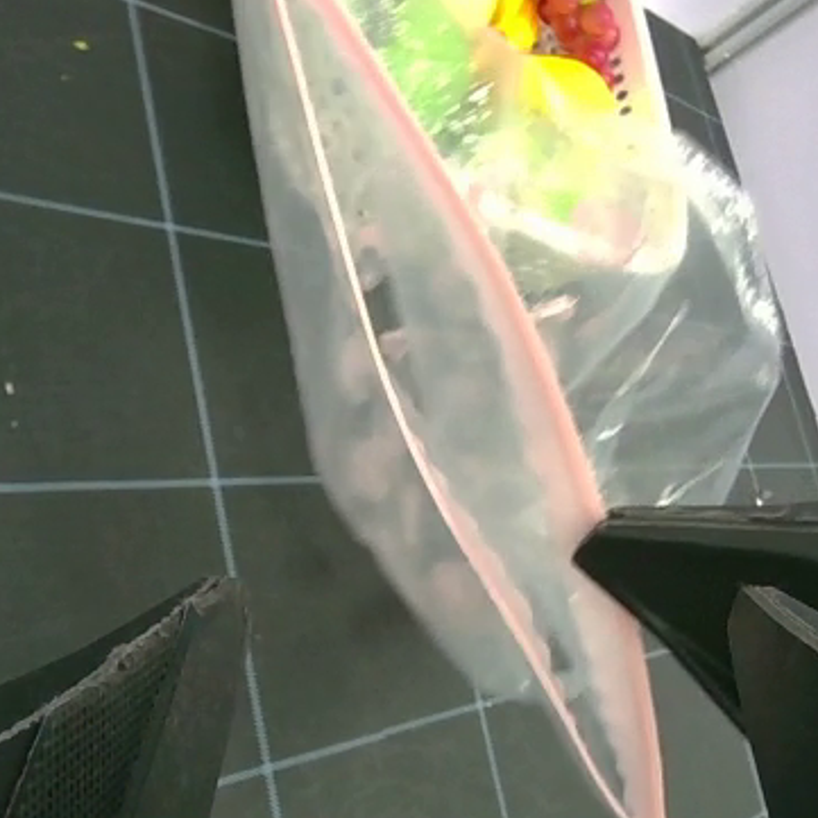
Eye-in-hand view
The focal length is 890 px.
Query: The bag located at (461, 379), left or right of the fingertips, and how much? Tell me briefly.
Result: Approximately 6 mm left.
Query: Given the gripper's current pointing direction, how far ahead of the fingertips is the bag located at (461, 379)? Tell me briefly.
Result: About 63 mm, forward only.
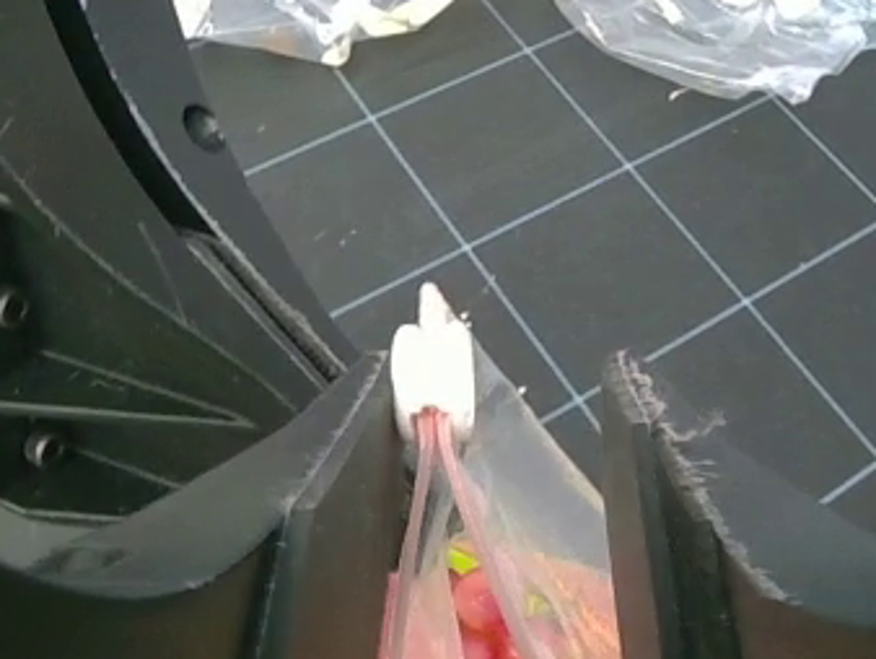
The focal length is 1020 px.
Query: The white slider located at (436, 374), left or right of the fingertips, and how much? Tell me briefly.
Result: Approximately 8 mm left.
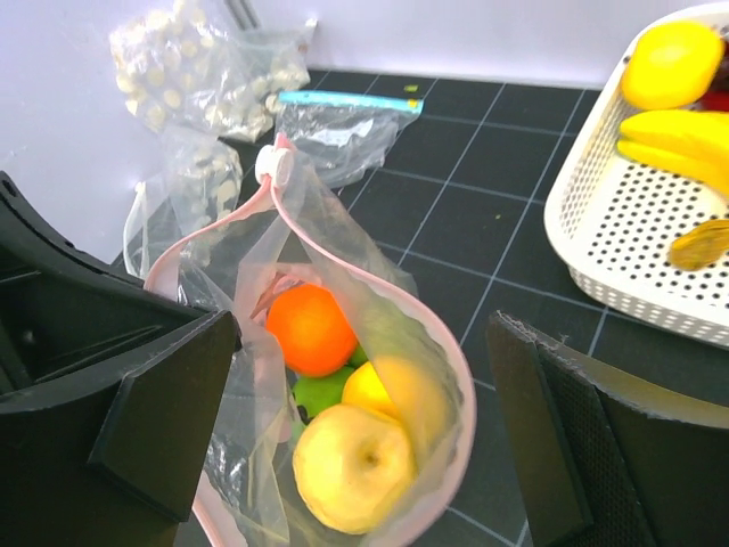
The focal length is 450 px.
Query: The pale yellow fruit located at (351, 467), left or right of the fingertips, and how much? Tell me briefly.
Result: Approximately 5 mm left.
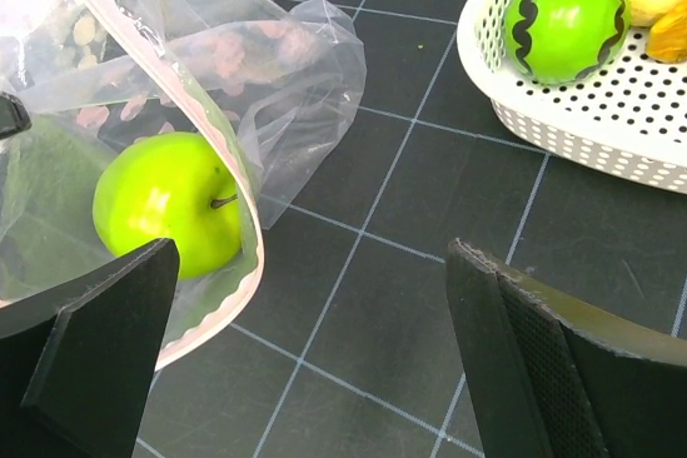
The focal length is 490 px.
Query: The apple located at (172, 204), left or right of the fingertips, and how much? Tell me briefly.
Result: Approximately 66 mm left.
